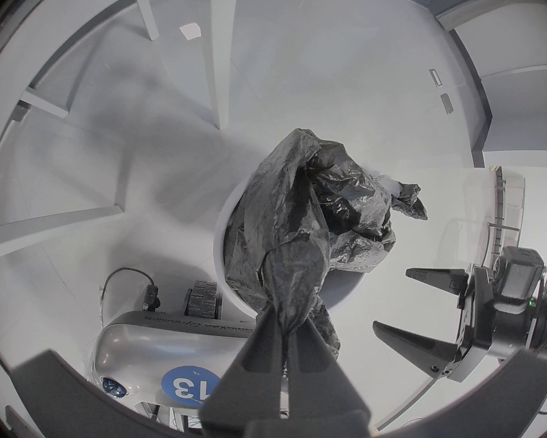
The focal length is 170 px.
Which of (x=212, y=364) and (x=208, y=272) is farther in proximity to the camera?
(x=208, y=272)

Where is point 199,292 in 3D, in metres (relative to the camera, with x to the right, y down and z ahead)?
(-0.154, 0.151, 0.325)

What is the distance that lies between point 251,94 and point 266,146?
0.473ft

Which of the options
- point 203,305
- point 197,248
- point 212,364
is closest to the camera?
point 212,364

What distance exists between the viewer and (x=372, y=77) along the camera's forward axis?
0.45 m

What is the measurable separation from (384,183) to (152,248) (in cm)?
67.2

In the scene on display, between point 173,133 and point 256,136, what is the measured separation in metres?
0.20

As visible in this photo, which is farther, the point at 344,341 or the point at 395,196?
the point at 344,341

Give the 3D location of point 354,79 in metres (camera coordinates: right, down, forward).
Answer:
(0.265, -0.459, 0.431)

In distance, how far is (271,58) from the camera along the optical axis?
36.6 centimetres

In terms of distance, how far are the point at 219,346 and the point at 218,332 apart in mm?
22

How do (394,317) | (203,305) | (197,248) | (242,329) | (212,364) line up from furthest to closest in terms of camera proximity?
(394,317), (197,248), (203,305), (242,329), (212,364)

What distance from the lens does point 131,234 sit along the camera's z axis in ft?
1.15

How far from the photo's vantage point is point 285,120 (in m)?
0.41

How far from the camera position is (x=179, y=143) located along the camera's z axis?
35.2 centimetres

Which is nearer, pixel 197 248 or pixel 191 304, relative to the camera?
pixel 191 304

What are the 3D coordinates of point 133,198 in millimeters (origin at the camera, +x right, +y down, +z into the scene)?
(-334, -48, 341)

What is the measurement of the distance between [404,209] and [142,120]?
710 mm

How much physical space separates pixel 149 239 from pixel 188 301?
0.604 ft

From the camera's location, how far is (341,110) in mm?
436

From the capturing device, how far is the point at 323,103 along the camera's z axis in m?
0.42

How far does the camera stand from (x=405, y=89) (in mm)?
487

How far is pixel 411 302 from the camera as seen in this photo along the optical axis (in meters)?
0.67
